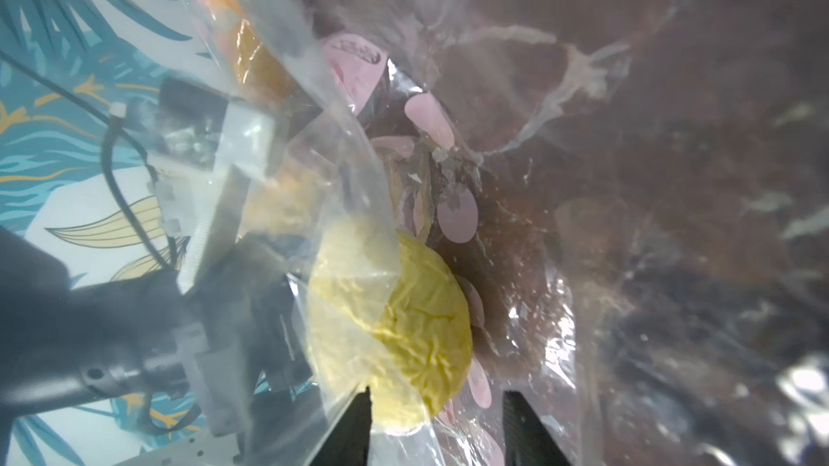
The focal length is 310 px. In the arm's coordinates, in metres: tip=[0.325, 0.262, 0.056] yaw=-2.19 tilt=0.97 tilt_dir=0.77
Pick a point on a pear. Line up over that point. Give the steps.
Pear: at (398, 322)
Going straight down, the gripper lands at: (538, 348)
Gap right in the image ≈ -0.040 m
Gap up in the image ≈ 0.004 m
Image right, in the arm's axes = (cos(yaw), sin(yaw)) = (cos(-2.19), sin(-2.19)) = (-0.580, -0.814)
Image up, in the arm's axes = (-sin(yaw), cos(yaw)) = (0.814, -0.580)
Move = gap right × image right + gap up × image up = -0.040 × (-0.580, -0.814) + 0.004 × (0.814, -0.580) = (0.026, 0.030) m
Target = tip + move = (0.325, 0.262) + (0.026, 0.030) = (0.351, 0.292) m
Distance to move = √(0.026² + 0.030²) = 0.040 m
Already lined up (within 0.02 m)? 0.040 ≥ 0.02, so no
